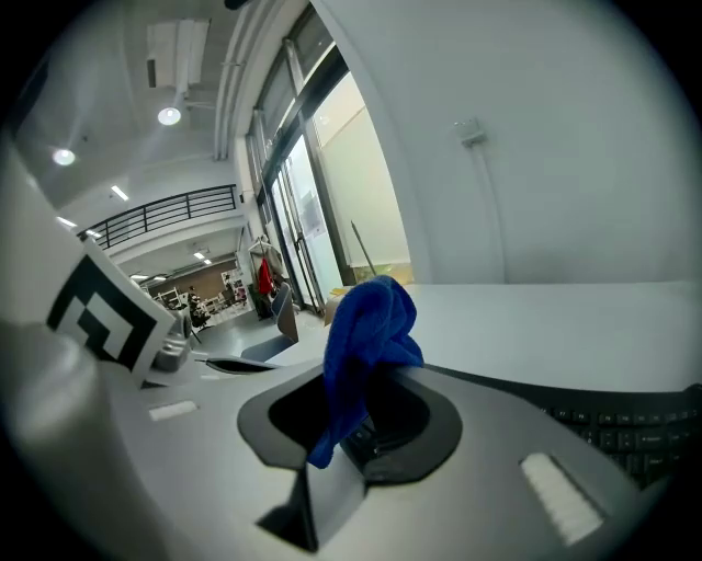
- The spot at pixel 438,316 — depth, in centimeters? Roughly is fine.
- 35 centimeters
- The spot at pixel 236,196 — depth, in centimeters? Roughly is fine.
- 370 centimeters
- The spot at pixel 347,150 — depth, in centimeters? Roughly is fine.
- 115 centimeters
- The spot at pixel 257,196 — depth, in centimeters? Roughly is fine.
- 312 centimeters
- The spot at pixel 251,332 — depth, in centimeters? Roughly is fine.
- 252 centimeters
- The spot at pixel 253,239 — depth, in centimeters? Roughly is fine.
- 328 centimeters
